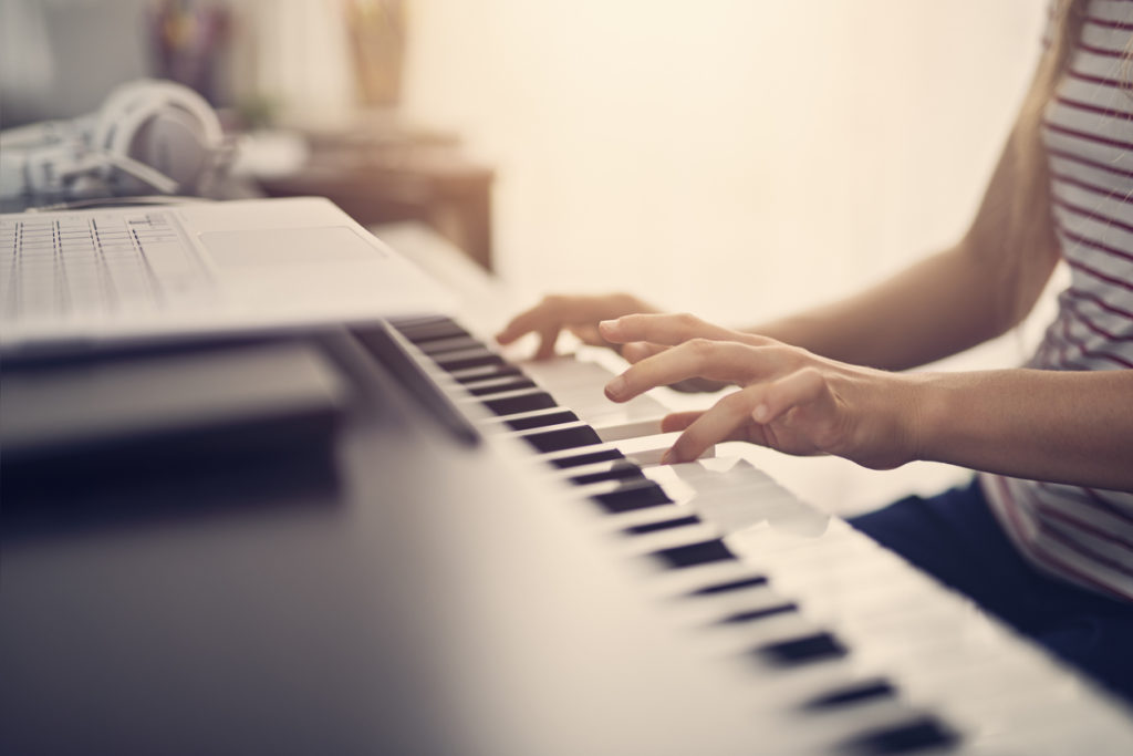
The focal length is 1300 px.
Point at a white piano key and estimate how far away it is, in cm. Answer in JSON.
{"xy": [625, 428], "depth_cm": 87.1}
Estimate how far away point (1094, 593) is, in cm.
99.9
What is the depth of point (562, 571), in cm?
69.8
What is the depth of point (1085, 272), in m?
1.040
